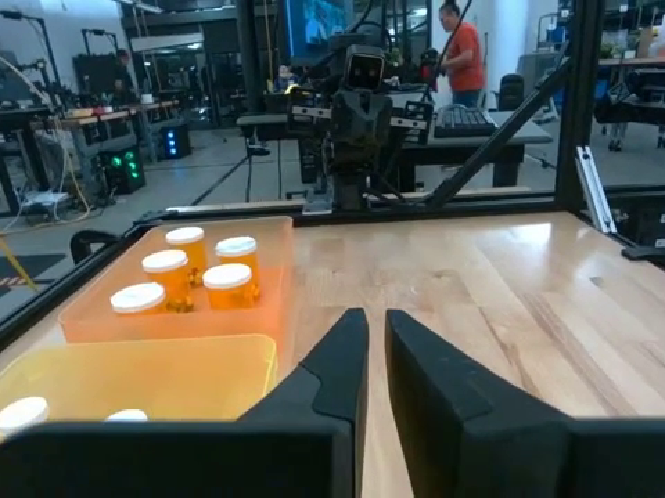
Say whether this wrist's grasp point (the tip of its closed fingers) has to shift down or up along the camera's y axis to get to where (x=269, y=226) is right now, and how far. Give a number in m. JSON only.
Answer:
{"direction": "up", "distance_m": 0.050}

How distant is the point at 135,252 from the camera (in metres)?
0.512

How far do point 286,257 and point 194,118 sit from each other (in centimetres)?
505.3

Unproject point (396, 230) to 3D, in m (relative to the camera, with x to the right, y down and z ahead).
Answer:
(0.102, -0.029, 0.709)

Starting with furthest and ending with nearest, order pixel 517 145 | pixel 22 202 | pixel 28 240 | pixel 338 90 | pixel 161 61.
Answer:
pixel 161 61 > pixel 22 202 > pixel 28 240 > pixel 517 145 > pixel 338 90

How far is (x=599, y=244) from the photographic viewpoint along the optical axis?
23.52 inches

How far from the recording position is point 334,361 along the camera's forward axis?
7.7 cm

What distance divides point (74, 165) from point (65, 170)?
85 mm

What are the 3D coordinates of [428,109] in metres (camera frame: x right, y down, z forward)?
(0.123, -0.178, 0.575)

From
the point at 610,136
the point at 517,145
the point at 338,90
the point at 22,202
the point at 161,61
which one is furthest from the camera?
the point at 610,136

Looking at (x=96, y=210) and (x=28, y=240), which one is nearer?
(x=28, y=240)

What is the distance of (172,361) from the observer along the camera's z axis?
33.1 cm

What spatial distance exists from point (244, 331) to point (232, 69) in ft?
16.767

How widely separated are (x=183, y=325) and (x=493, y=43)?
453.9cm

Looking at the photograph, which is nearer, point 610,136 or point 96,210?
point 96,210

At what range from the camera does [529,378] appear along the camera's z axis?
35.4 cm

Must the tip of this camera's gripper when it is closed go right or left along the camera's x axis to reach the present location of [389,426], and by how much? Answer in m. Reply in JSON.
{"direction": "right", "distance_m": 0.030}

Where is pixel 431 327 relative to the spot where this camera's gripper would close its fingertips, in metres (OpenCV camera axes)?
(0.086, 0.057, 0.330)

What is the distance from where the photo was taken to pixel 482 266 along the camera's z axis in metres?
0.559

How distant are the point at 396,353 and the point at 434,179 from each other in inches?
45.46

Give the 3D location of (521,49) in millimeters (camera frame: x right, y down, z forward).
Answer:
(1740, -1841, 4102)

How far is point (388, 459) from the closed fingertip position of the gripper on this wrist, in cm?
21.7

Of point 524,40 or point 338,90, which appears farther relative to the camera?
point 524,40

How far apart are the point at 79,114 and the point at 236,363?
4.538 m

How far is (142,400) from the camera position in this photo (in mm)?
345

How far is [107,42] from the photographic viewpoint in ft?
15.090

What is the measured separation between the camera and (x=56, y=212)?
3881mm
